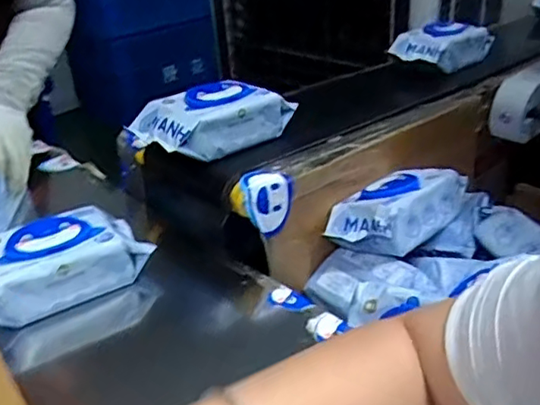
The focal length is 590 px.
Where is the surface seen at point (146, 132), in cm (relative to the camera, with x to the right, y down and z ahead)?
(-17.5, -10.0, 84.3)

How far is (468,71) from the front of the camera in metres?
1.245

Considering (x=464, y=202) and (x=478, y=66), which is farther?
(x=478, y=66)

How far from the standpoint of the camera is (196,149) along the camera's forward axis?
31.97 inches

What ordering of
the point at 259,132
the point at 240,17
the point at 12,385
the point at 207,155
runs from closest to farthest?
the point at 12,385 → the point at 207,155 → the point at 259,132 → the point at 240,17

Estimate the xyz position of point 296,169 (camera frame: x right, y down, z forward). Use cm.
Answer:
(3.9, -4.8, 86.6)

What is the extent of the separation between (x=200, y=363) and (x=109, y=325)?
0.224m

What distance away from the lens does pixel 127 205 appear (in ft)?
3.582

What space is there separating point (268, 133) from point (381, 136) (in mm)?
202

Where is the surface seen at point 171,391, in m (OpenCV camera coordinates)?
(-0.167, 0.321, 1.007)

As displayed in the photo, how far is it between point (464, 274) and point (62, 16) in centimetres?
87.4

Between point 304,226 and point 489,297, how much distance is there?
1.909ft

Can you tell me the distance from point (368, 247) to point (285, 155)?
18.2 centimetres

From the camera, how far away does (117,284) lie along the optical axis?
758 mm

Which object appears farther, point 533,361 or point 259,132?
point 259,132

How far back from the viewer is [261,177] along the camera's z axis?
78.2cm

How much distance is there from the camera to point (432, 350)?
0.325 metres

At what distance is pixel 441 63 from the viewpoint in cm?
140.2

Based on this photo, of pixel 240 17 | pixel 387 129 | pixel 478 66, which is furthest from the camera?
pixel 240 17

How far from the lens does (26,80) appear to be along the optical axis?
3.343 ft

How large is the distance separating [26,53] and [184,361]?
0.578m

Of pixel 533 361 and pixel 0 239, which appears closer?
pixel 533 361

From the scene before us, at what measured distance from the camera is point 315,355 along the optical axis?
32.6 cm
